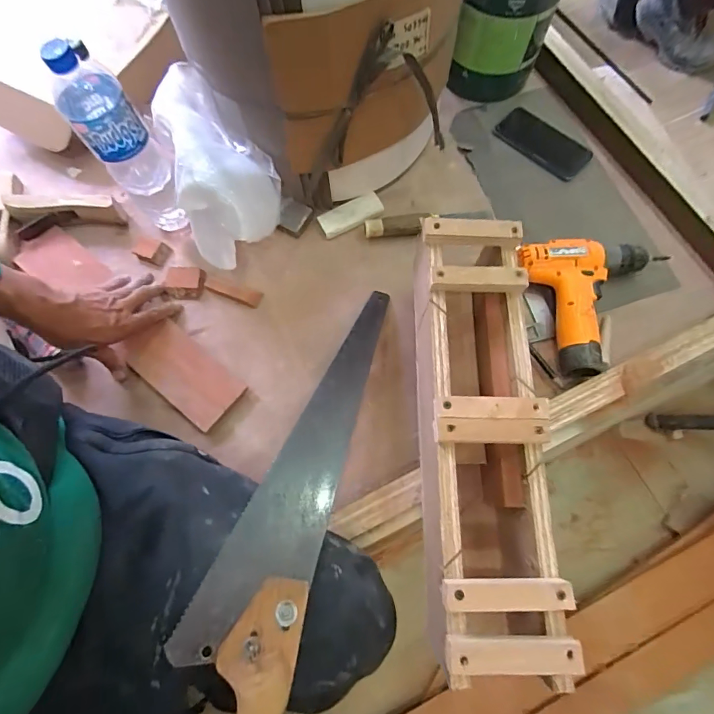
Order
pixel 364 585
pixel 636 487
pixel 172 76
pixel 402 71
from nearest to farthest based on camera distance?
1. pixel 364 585
2. pixel 402 71
3. pixel 172 76
4. pixel 636 487

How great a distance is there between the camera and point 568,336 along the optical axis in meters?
0.53

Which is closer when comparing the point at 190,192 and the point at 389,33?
the point at 389,33

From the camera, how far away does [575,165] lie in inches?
25.82

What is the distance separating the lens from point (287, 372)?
1.912ft

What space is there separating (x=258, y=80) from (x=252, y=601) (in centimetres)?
53.0

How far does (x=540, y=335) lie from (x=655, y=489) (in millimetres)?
514

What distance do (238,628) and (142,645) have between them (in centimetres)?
9.8

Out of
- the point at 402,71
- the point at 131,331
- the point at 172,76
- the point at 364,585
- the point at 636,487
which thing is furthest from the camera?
the point at 636,487

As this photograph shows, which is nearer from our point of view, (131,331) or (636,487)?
(131,331)

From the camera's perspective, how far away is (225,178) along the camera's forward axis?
545 millimetres

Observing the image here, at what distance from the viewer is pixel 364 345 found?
0.55 meters

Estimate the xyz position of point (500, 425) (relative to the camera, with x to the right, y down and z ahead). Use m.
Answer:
(0.131, 0.063, 0.374)

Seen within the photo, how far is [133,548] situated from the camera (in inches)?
14.86

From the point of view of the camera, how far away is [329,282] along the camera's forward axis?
24.98 inches

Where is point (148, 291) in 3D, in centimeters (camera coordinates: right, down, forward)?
(-29.7, -9.3, 58.1)

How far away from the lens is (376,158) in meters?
0.62

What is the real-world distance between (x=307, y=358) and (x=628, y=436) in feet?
2.39

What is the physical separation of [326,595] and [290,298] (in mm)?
407

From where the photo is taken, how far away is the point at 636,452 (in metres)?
0.84

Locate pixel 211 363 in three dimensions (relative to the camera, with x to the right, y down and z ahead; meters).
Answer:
(-0.208, 0.009, 0.582)

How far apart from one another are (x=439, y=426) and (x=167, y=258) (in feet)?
1.65

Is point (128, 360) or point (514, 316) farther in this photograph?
point (128, 360)
